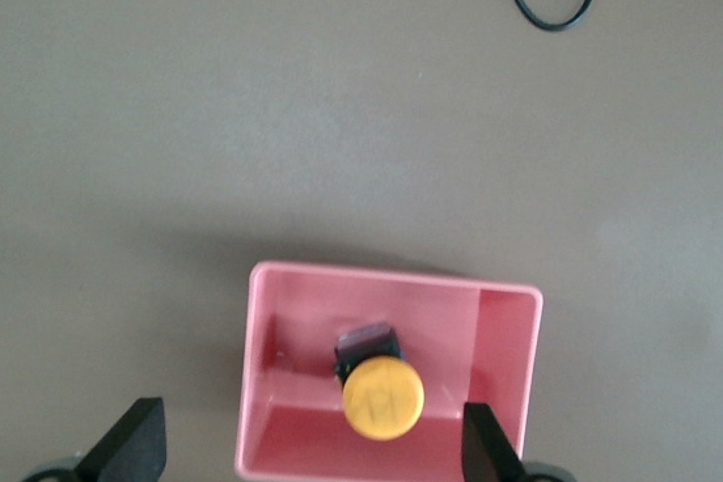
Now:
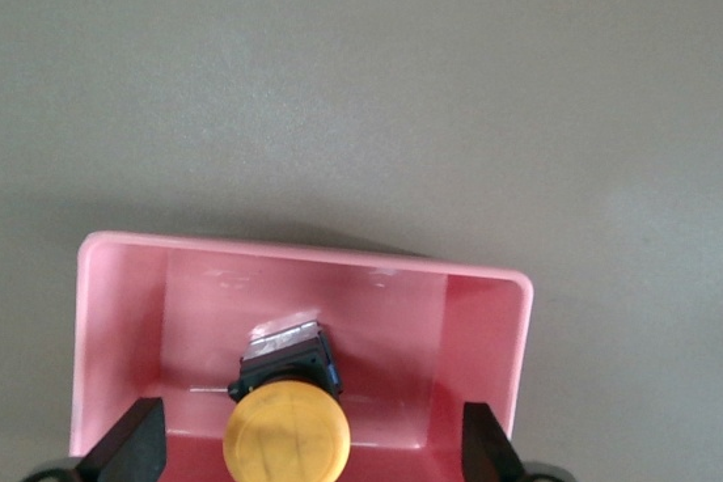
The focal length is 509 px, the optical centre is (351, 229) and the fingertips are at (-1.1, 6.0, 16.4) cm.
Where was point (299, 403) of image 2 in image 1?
[392, 371]
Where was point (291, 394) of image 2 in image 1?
[387, 365]
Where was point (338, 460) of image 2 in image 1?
[417, 408]
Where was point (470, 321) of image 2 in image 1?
[497, 323]
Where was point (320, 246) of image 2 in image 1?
[391, 269]
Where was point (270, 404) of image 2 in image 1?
[374, 371]
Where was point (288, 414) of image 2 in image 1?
[385, 378]
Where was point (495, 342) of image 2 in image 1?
[516, 338]
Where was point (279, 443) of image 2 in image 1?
[380, 397]
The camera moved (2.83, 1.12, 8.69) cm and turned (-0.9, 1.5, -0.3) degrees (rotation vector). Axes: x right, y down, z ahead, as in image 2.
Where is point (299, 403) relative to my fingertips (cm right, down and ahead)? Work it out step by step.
In image 1: (392, 371)
Lens distortion: small
With the camera's turn undone = (392, 371) rotated by (0.9, -1.5, 0.3) degrees = (378, 362)
Disparity in x = 378 − 299 = 79 px
Pixels from centre = 378 − 351 = 27 px
Depth = (focal length × move right − pixels from centre × move ahead) ÷ disparity = (509 × 2.83 − 27 × 8.69) ÷ 79 = (1440.47 − 234.63) ÷ 79 = 1205.84 ÷ 79 = 15.3 cm
Right of the camera = (x − centre x) × depth ÷ focal length = (299 − 351) × 15.3 ÷ 509 = -1.6 cm
Down from the camera = (y − centre y) × depth ÷ focal length = (403 − 229) × 15.3 ÷ 509 = 5.2 cm
From the fingertips = (right, down, depth) − fingertips = (-1.6, 5.2, 15.3) − (-1.1, 6.0, 16.4) = (-0.5, -0.8, -1.1) cm
If I closed now, would that point be between the fingertips? yes
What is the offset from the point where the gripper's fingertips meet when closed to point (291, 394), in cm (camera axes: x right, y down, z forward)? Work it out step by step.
In image 1: (387, 365)
Lens distortion: small
With the camera's turn undone = (387, 365) rotated by (0.9, -1.5, 0.3) degrees = (373, 356)
Disparity in x = 373 − 291 = 82 px
Pixels from centre = 373 − 351 = 22 px
Depth = (focal length × move right − pixels from centre × move ahead) ÷ disparity = (509 × 2.83 − 22 × 8.69) ÷ 82 = (1440.47 − 191.18) ÷ 82 = 1249.29 ÷ 82 = 15.2 cm
Right of the camera = (x − centre x) × depth ÷ focal length = (291 − 351) × 15.2 ÷ 509 = -1.8 cm
Down from the camera = (y − centre y) × depth ÷ focal length = (394 − 229) × 15.2 ÷ 509 = 4.9 cm
From the fingertips = (right, down, depth) − fingertips = (-1.8, 4.9, 15.2) − (-1.1, 6.0, 16.4) = (-0.7, -1.1, -1.2) cm
If I closed now, would that point be between the fingertips? maybe
